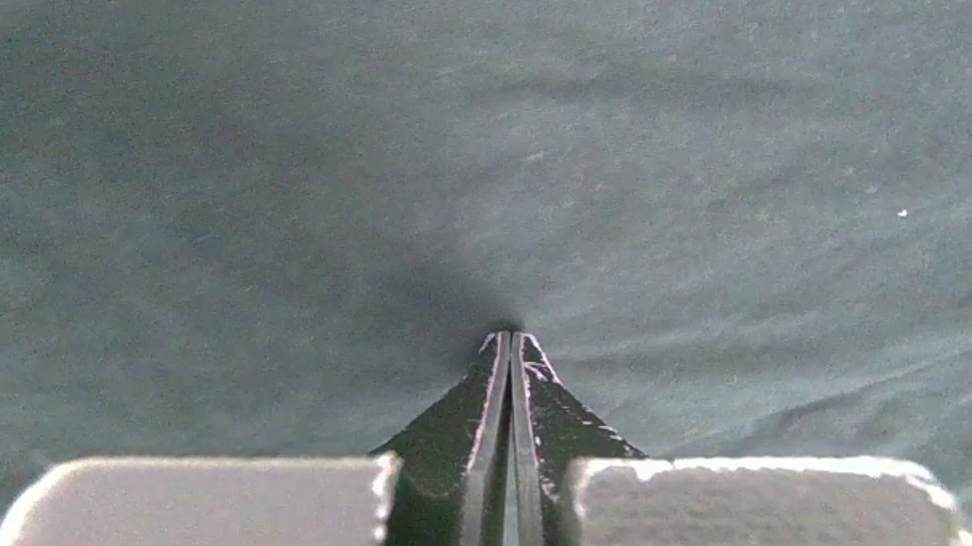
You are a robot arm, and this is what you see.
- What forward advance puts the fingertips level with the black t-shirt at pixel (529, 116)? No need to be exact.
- 2 cm
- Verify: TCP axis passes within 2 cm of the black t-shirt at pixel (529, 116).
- no
